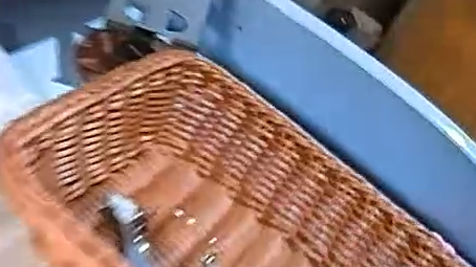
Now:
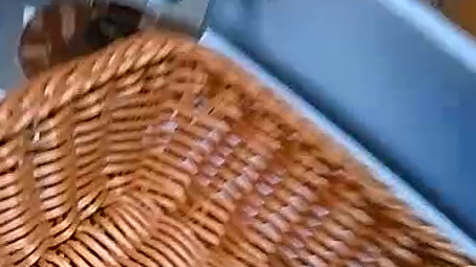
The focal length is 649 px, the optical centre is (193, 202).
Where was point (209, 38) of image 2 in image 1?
[200, 54]
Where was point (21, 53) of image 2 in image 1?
[77, 62]
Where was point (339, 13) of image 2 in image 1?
[283, 38]
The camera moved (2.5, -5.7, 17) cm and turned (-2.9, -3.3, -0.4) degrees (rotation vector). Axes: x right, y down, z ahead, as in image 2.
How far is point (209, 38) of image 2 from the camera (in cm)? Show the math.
Same point in image 1: (200, 54)
Lens distortion: too large to triangulate
Estimated depth ≈ 37.2 cm
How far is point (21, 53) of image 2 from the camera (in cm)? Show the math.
Same point in image 1: (77, 62)
Lens distortion: too large to triangulate
Estimated depth ≈ 31.2 cm
